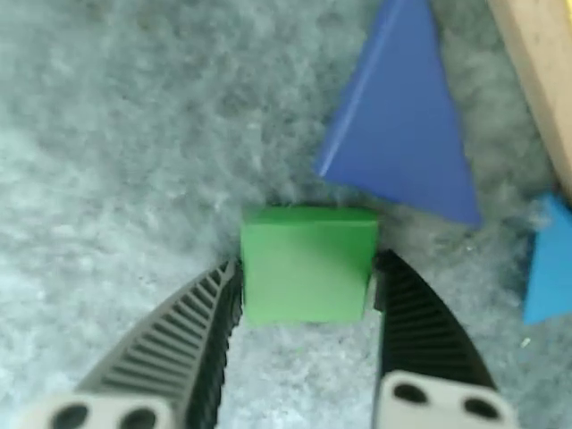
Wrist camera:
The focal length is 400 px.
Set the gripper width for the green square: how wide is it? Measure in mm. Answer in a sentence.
I'd say 35 mm.
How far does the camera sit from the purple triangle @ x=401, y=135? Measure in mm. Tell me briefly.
Looks like 95 mm.
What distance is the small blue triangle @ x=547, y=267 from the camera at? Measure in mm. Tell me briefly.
Roughly 117 mm from the viewpoint.
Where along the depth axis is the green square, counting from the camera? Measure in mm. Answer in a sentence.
The depth is 110 mm.
